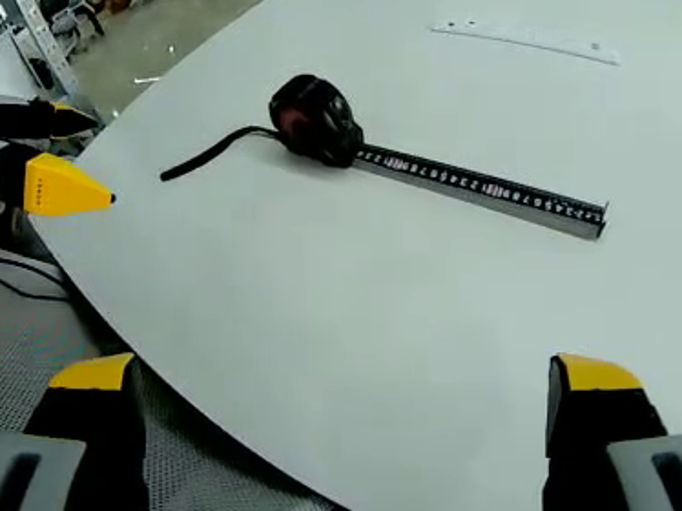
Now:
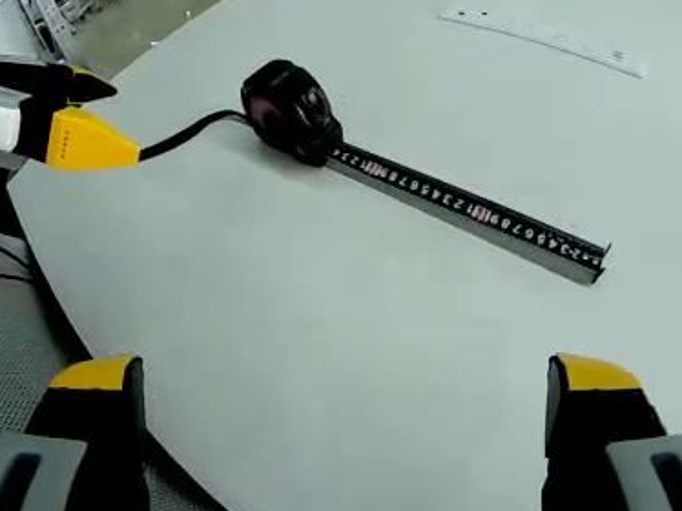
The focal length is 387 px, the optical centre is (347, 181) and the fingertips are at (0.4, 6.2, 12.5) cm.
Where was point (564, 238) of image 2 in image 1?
[568, 202]
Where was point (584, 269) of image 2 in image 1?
[587, 225]
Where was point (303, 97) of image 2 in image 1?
[330, 105]
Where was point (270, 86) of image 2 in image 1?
[298, 98]
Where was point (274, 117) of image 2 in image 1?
[304, 125]
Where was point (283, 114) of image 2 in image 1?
[312, 121]
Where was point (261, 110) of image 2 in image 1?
[290, 120]
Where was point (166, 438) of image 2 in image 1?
[233, 426]
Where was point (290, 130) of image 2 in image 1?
[320, 136]
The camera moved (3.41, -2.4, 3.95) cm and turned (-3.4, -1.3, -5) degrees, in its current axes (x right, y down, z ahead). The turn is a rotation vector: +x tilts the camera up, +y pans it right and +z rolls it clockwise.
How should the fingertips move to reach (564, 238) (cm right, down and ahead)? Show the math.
In image 1: (568, 202)
Lens distortion: large, but it has little effect on this depth
Corrected for the turn = (568, 202) rotated by (3.4, 1.3, 5) degrees = (577, 199)
Disparity in y = 199 - 238 = -39 px
Pixels from centre = 199 - 181 = 18 px
Depth = (focal length · move down - pixels from centre · move ahead) / disparity = (387 · (-2.4) - 18 · 3.95) / (-39) = (-928.8 - 71.1) / (-39) = -999.9 / (-39) = 25.6 cm
Right of the camera ≈ 16.3 cm
Down from the camera ≈ 4.3 cm
Offset = (right, down, depth) - fingertips = (16.3, 4.3, 25.6) - (0.4, 6.2, 12.5) = (15.9, -1.9, 13.1) cm
Between the fingers? no
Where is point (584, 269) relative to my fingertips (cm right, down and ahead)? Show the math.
In image 1: (587, 225)
Lens distortion: large, but it has little effect on this depth
Corrected for the turn = (587, 225) rotated by (3.4, 1.3, 5) degrees = (594, 224)
Disparity in y = 224 - 269 = -45 px
Pixels from centre = 224 - 181 = 43 px
Depth = (focal length · move down - pixels from centre · move ahead) / disparity = (387 · (-2.4) - 43 · 3.95) / (-45) = (-928.8 - 169.85) / (-45) = -1098.65 / (-45) = 24.4 cm
Right of the camera ≈ 17.7 cm
Down from the camera ≈ 6.5 cm
Offset = (right, down, depth) - fingertips = (17.7, 6.5, 24.4) - (0.4, 6.2, 12.5) = (17.3, 0.3, 11.9) cm
Between the fingers? no
